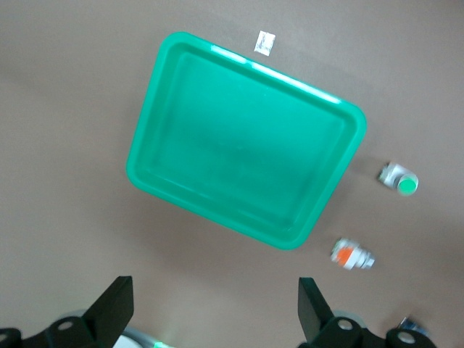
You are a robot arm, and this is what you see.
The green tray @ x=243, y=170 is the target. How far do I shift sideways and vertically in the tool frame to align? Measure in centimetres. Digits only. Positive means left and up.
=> [-2.5, 4.4]
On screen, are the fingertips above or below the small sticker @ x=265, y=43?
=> below
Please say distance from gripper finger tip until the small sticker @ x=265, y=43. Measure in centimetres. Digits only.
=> 37.1
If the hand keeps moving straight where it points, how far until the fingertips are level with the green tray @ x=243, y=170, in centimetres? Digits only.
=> 33.3
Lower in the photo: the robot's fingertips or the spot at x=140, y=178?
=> the robot's fingertips
